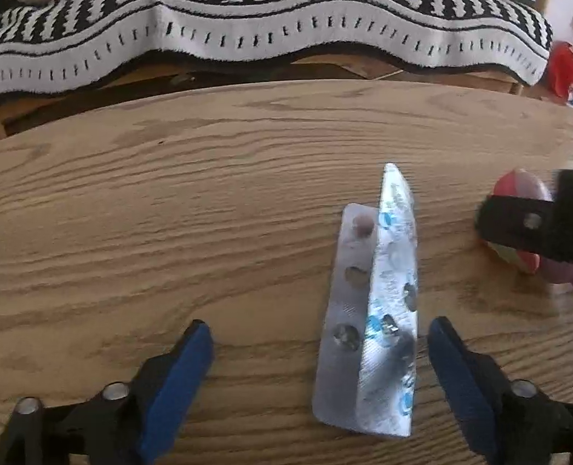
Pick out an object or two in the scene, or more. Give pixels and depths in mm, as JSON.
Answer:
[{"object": "wood-grain bench", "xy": [96, 231], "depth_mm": 159}]

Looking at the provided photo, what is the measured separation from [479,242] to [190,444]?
0.536 feet

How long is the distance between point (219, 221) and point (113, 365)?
0.278 ft

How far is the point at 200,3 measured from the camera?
54.2 cm

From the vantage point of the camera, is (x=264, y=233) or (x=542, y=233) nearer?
(x=542, y=233)

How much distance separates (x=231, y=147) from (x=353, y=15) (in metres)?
0.59

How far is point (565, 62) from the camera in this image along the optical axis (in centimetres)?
129.0

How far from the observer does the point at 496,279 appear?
142 millimetres

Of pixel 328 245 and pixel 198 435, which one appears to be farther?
pixel 328 245

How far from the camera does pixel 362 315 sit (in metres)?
0.13

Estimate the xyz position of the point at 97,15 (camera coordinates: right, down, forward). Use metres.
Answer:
(-0.409, -0.452, 0.515)

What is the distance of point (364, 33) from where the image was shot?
0.63 meters

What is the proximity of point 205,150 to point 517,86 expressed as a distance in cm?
99.4

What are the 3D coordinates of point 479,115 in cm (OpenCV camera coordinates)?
(16.2, -10.1, 24.2)

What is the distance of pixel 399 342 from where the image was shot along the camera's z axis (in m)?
0.11

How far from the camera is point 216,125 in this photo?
216mm

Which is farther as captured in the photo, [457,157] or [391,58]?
[391,58]

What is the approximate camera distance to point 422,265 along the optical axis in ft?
0.49
